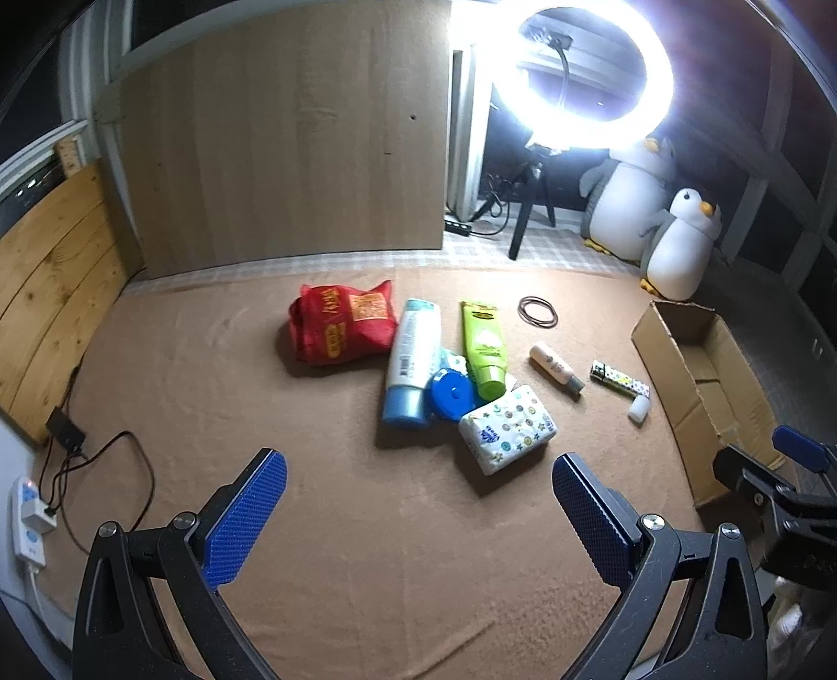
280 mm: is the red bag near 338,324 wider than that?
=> no
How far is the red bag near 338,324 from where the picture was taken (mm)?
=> 318 mm
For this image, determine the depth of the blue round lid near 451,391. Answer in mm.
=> 286 mm
